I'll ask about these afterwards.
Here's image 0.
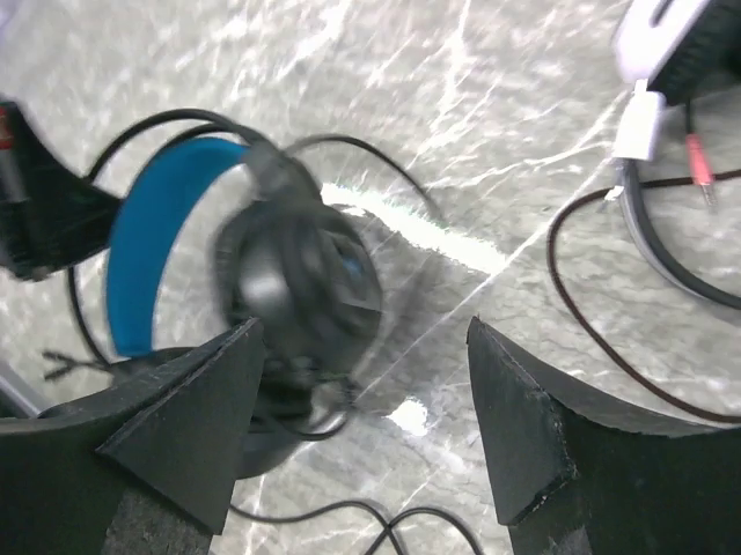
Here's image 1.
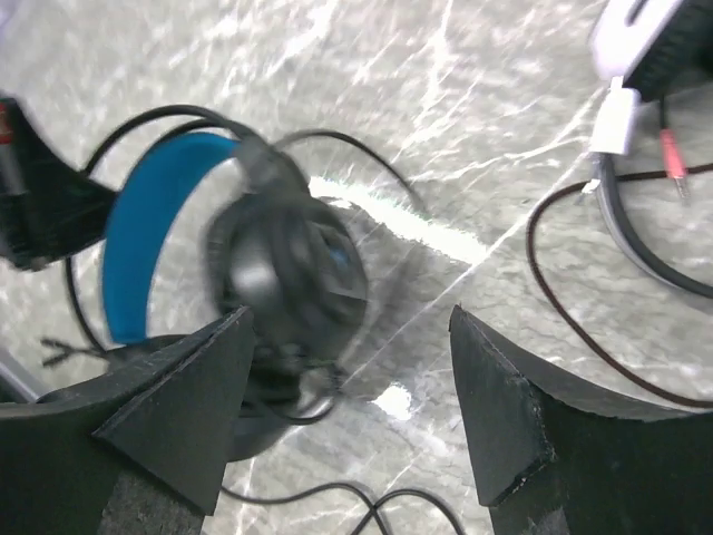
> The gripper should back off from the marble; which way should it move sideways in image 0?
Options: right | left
left
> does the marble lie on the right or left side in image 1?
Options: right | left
right
